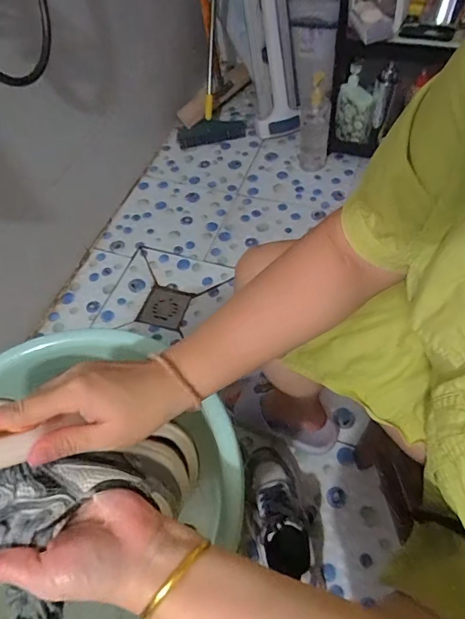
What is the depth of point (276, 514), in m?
0.646
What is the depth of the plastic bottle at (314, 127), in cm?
111.9
